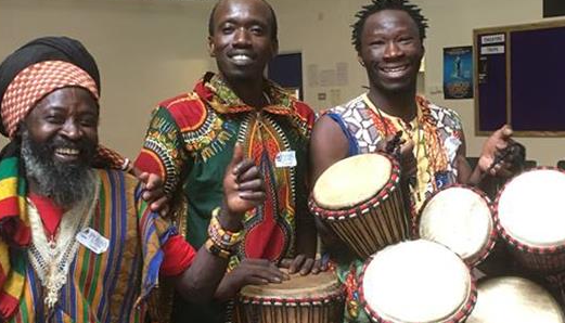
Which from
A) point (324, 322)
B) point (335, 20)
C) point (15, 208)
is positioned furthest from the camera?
point (335, 20)

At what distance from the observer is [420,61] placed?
2.42 meters

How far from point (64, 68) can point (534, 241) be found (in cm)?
121

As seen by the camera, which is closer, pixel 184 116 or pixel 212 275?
pixel 212 275

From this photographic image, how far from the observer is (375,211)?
6.56 ft

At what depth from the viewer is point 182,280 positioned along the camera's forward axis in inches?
78.7

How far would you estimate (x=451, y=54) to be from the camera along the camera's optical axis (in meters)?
9.04

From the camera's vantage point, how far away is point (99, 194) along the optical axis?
1890mm

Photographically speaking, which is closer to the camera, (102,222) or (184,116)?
(102,222)

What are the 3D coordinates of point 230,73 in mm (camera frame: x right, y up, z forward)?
(-155, 264, 2379)

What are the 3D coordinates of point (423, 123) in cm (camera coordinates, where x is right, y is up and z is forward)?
(43, 12, 242)

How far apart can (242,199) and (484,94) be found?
24.1ft

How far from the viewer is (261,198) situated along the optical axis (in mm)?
1931

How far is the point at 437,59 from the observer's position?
9.21 metres

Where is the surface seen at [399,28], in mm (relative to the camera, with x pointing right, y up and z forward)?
(346, 392, 2352)

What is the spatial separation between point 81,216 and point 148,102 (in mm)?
9262

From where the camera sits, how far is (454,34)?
29.6 ft

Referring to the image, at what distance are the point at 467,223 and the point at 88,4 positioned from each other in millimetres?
9047

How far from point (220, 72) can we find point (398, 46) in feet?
1.78

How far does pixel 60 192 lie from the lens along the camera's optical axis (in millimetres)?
1816

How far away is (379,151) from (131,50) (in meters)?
9.05

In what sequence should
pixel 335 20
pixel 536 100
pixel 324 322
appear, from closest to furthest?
pixel 324 322
pixel 536 100
pixel 335 20

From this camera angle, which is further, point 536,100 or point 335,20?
point 335,20
